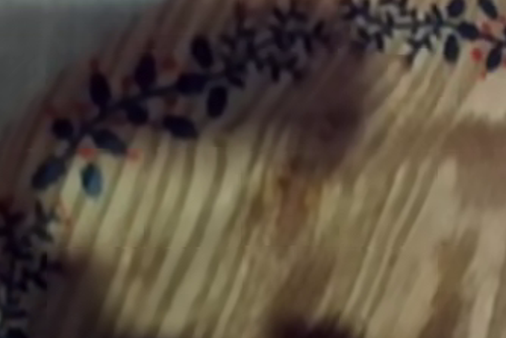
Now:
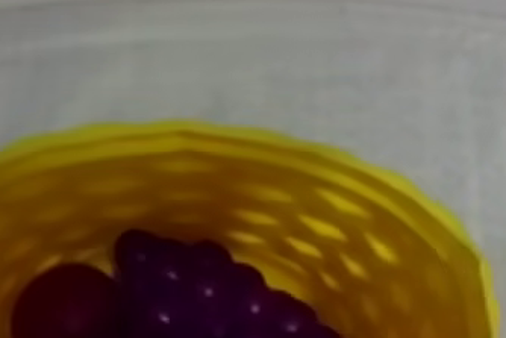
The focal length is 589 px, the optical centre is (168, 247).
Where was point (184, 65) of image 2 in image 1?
out of view
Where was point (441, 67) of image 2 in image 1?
out of view
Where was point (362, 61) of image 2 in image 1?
out of view
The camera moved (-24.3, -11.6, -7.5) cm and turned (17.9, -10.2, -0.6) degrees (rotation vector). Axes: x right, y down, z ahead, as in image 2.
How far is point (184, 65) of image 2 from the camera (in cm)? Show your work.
In image 1: out of view, so can't triangulate
Estimated depth: about 30.3 cm
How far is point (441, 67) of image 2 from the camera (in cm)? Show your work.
In image 1: out of view, so can't triangulate
Estimated depth: about 29.0 cm
